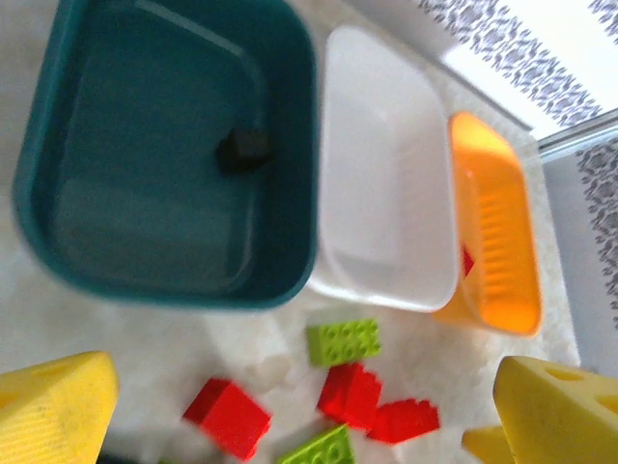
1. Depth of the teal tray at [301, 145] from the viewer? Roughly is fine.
Maybe 28 centimeters.
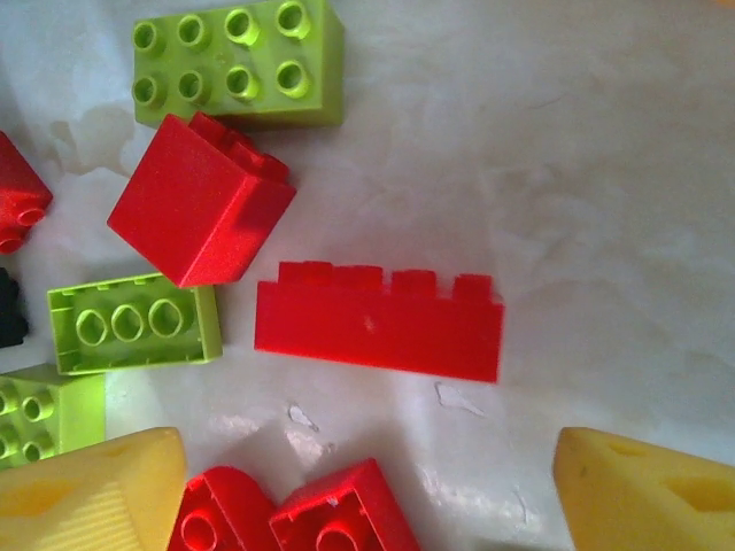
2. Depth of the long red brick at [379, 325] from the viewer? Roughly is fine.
Maybe 11 centimeters.
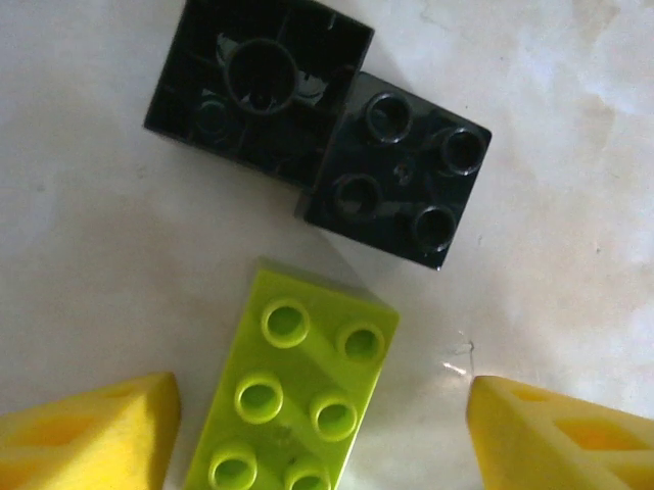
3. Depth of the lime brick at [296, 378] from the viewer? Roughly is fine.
Maybe 8 centimeters.
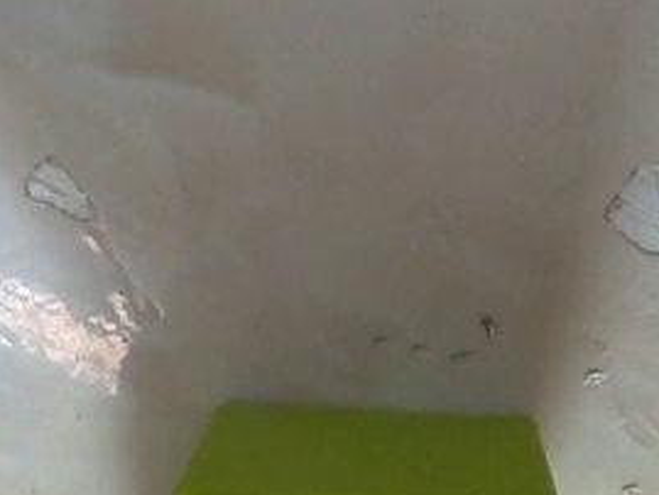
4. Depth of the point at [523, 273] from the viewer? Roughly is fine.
Maybe 9 centimeters.
